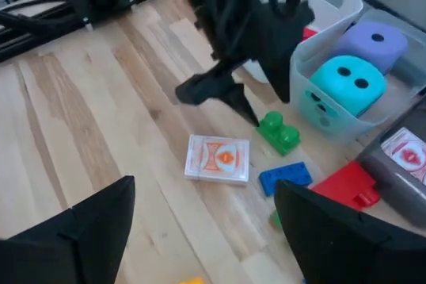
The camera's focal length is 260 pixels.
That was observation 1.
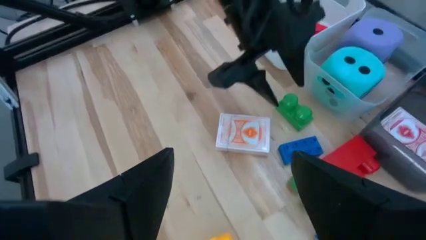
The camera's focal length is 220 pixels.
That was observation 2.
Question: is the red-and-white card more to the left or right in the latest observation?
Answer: right

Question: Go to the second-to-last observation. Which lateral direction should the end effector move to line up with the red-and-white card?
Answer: right

